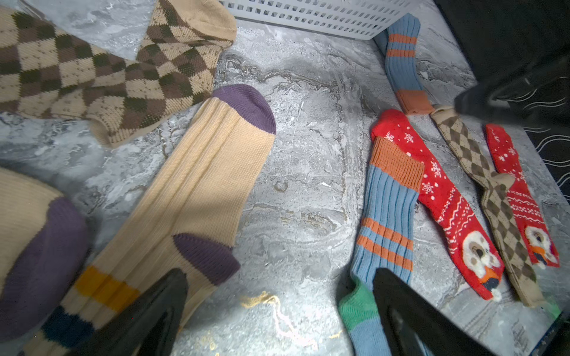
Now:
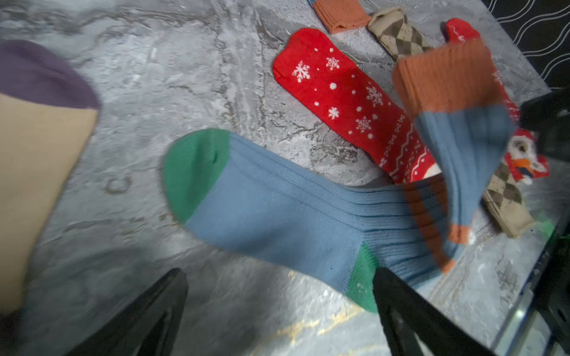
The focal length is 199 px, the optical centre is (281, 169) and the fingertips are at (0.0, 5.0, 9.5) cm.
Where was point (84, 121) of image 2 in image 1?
[269, 141]
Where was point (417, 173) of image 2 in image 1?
[460, 234]
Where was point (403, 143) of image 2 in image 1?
[454, 209]
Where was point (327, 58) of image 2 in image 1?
[405, 133]
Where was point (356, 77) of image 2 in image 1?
[423, 152]
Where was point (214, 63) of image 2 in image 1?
[335, 119]
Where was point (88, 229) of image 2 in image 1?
[264, 209]
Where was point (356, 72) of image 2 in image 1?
[423, 148]
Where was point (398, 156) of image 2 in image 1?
[451, 218]
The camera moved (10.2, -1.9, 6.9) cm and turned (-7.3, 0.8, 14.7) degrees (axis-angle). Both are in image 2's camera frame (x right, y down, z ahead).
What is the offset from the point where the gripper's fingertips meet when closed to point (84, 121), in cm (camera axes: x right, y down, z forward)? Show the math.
Match in image 1: (269, 141)
Lens distortion: small
Without the rotation = (269, 141) rotated by (7.3, -0.8, -14.7) degrees = (256, 119)
Disparity in x = 256 - 84 = 172 px
Pixels from centre = 256 - 281 = -25 px
Depth = (focal length × move right - pixels from centre × move ahead) / disparity = (199 × 10.2 - (-25) × 6.9) / 172 = (2029.8 - (-172.5)) / 172 = 2202.3 / 172 = 12.8 cm
Right of the camera ≈ -12.7 cm
Down from the camera ≈ -2.9 cm
Offset = (right, down, depth) - fingertips = (-12.7, -2.9, 12.8) - (0.0, 5.0, 9.5) = (-12.7, -7.9, 3.3) cm
Between the fingers? no
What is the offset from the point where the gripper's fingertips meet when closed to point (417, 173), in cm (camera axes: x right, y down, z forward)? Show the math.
Match in image 1: (460, 234)
Lens distortion: small
Without the rotation = (460, 234) rotated by (7.3, -0.8, -14.7) degrees = (459, 161)
Disparity in x = 459 - 417 = 42 px
Pixels from centre = 459 - 281 = 178 px
Depth = (focal length × move right - pixels from centre × move ahead) / disparity = (199 × 10.2 - 178 × 6.9) / 42 = (2029.8 - 1228.2) / 42 = 801.6 / 42 = 19.1 cm
Right of the camera = (x - centre x) × depth / focal length = (417 - 281) × 19.1 / 199 = 13.1 cm
Down from the camera = (y - centre y) × depth / focal length = (173 - 169) × 19.1 / 199 = 0.4 cm
Offset = (right, down, depth) - fingertips = (13.1, 0.4, 19.1) - (0.0, 5.0, 9.5) = (13.1, -4.6, 9.6) cm
Between the fingers? no
